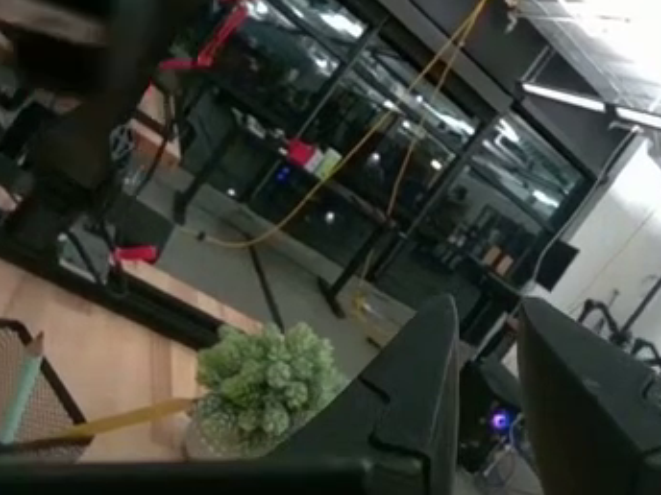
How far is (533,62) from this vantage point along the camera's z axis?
461.2 cm

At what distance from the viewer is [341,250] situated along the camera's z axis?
4.666 m

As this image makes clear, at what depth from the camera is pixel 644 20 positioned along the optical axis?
363.4 cm

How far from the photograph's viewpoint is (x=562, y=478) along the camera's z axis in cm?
8.0

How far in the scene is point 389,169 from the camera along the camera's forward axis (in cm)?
460.4

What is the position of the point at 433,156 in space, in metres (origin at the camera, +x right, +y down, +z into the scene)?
(0.773, -0.684, 4.630)

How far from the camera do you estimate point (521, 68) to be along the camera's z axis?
15.100 feet

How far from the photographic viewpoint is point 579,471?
0.245ft

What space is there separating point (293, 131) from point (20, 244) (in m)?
3.845

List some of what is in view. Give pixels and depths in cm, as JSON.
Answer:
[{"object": "pale green pen", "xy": [24, 388], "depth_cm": 36.7}]

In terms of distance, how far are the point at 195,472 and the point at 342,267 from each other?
183.00 inches

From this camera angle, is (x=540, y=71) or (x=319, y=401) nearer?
(x=319, y=401)

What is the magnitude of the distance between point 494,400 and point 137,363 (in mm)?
3179

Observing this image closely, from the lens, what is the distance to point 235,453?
0.532m

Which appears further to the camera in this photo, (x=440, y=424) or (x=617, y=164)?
(x=617, y=164)

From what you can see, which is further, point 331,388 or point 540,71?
point 540,71

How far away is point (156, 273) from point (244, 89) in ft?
11.863

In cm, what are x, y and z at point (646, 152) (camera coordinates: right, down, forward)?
(244.7, -73.5, 451.2)
